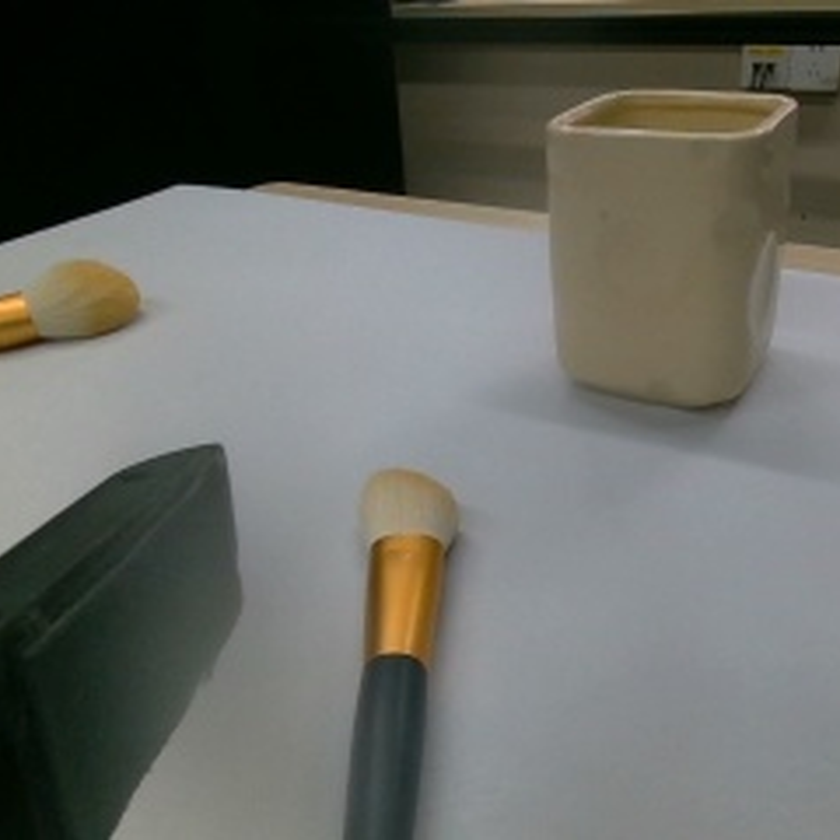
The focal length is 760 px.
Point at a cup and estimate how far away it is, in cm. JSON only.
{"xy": [666, 159], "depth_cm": 25.6}
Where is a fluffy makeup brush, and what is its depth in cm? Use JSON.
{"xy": [78, 302], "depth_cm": 39.4}
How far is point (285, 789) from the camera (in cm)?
17.8
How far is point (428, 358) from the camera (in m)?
0.362
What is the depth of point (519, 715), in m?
0.192
